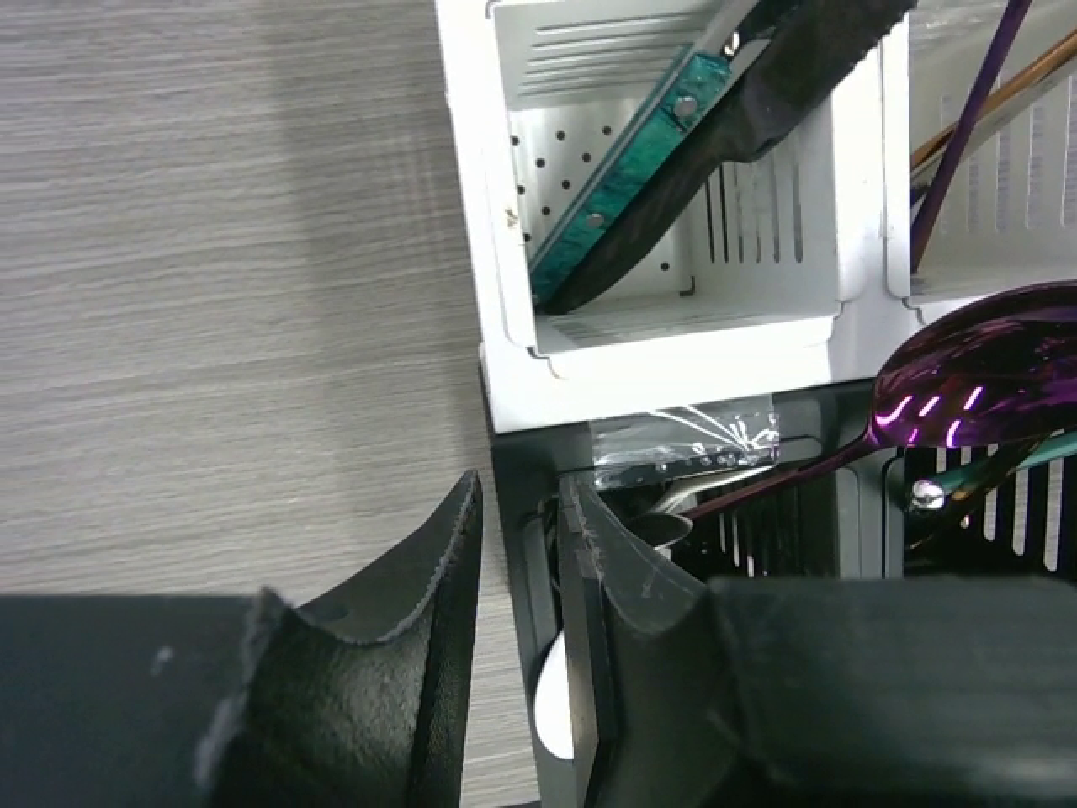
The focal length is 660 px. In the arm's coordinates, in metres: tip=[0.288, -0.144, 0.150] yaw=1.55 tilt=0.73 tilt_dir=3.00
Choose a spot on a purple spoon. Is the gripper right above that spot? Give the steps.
Purple spoon: pixel (985, 377)
Where the gripper would land: (521, 479)
Gap right in the image ~ 0.086 m
Gap up in the image ~ 0.027 m
Image right, in the arm's axes = (cos(yaw), sin(yaw)) = (cos(1.55), sin(1.55)) = (0.021, 1.000)
Image up, in the arm's axes = (-sin(yaw), cos(yaw)) = (-1.000, 0.021)
Move = gap right * image right + gap up * image up = 0.086 * (0.021, 1.000) + 0.027 * (-1.000, 0.021) = (-0.025, 0.087) m
Target = tip + move = (0.288, -0.144) + (-0.025, 0.087) = (0.263, -0.057) m
Distance to move = sqrt((-0.025)**2 + 0.087**2) = 0.091 m
Lined up (within 0.02 m)? 0.091 >= 0.02, so no
